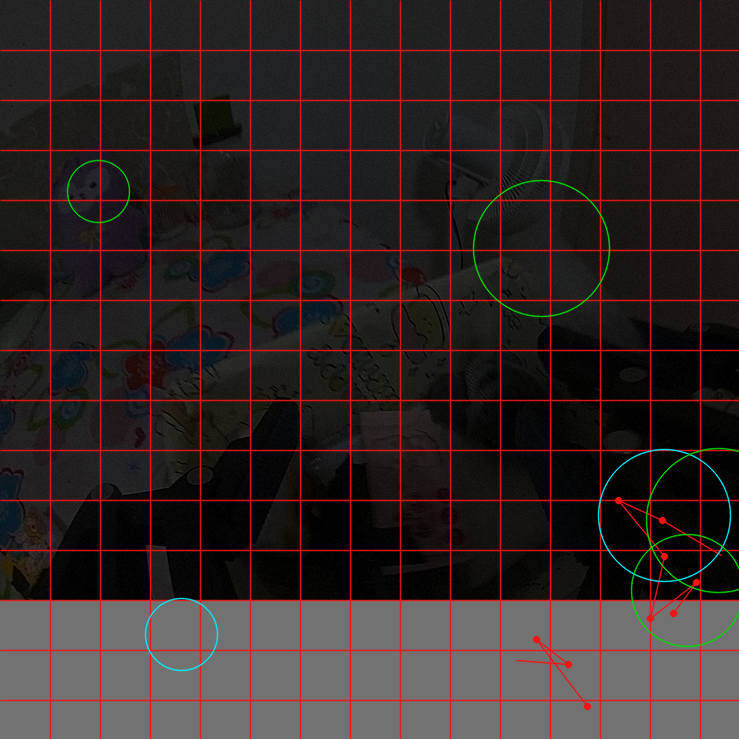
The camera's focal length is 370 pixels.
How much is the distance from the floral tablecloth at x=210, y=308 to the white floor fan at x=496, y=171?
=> 55.6 cm
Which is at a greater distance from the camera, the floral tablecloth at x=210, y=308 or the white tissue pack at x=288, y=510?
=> The floral tablecloth
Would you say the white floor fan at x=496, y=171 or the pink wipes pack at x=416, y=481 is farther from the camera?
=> The white floor fan
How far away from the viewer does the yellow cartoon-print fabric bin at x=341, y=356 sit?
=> 17.3 cm
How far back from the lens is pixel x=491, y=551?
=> 13.1 cm
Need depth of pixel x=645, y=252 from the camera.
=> 85.7 cm
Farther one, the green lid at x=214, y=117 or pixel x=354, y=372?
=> The green lid at x=214, y=117
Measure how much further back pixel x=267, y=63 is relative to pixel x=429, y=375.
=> 30.1 cm
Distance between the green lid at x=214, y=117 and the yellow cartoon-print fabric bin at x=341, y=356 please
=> 40.3 cm
